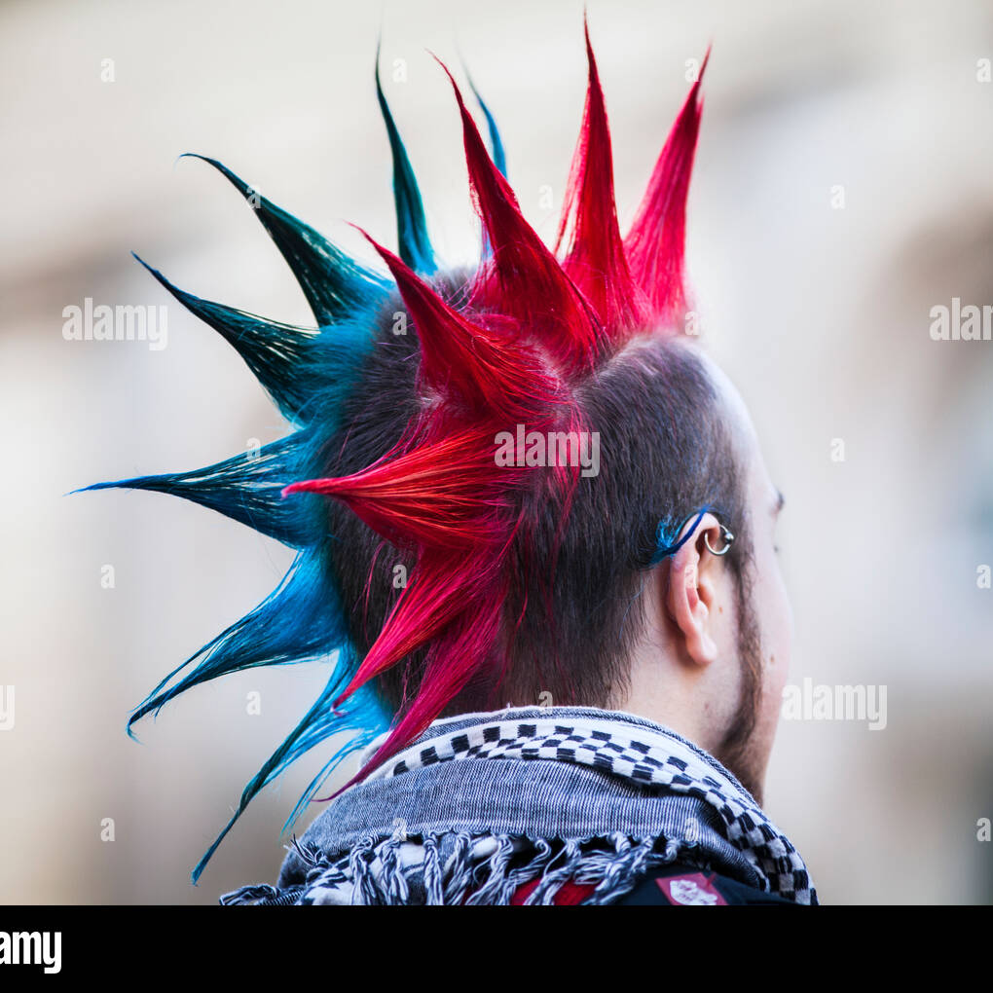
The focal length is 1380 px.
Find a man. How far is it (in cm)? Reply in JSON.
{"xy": [512, 557], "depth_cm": 58.7}
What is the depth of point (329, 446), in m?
0.62
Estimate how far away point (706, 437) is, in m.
0.60
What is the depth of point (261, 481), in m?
0.65
